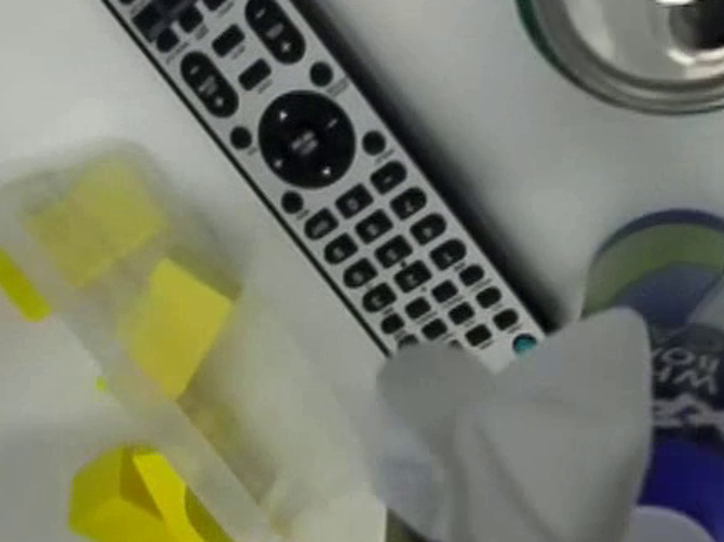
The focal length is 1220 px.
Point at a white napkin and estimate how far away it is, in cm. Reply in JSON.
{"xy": [516, 446], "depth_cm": 15.7}
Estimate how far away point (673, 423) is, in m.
0.25
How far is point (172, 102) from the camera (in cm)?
39.1
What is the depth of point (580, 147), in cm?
35.4
